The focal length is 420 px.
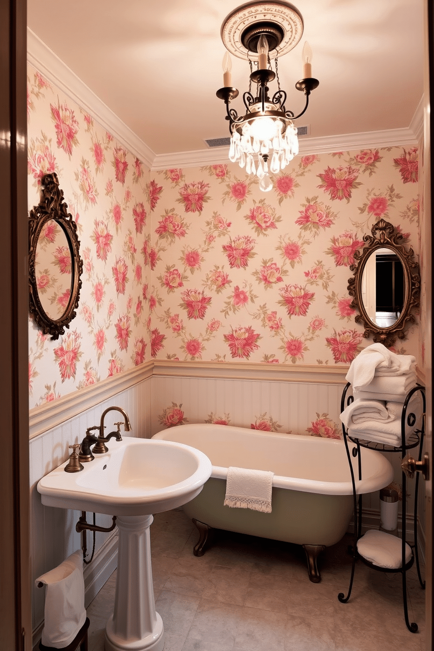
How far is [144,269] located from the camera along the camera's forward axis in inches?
121

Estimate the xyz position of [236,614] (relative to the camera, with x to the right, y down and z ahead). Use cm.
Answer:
(10, 143, 206)

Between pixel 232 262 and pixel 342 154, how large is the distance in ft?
3.40

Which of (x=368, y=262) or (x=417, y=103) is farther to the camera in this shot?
(x=368, y=262)

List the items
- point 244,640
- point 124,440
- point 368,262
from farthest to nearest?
point 368,262, point 124,440, point 244,640

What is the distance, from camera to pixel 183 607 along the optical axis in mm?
2098

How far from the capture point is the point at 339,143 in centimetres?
277

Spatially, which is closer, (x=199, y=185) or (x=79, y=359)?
(x=79, y=359)

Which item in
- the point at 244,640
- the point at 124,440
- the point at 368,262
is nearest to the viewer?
the point at 244,640

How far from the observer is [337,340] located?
286 centimetres

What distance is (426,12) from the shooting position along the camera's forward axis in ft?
2.41

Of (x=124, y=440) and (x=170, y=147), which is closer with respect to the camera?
(x=124, y=440)

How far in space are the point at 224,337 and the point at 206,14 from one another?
196 cm

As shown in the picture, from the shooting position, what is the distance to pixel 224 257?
305 centimetres

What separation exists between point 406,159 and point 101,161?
192 centimetres

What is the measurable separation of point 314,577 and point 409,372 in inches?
49.0

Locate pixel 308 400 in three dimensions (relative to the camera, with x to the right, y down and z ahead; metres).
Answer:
(0.64, 0.53, 2.93)

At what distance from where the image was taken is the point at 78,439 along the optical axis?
7.03 feet

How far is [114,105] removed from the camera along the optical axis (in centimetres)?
230

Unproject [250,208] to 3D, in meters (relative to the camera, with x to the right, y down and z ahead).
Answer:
(0.24, -0.84, 2.98)

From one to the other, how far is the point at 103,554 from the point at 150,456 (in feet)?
2.20

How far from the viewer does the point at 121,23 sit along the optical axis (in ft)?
5.38

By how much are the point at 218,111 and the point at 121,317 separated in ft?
4.48
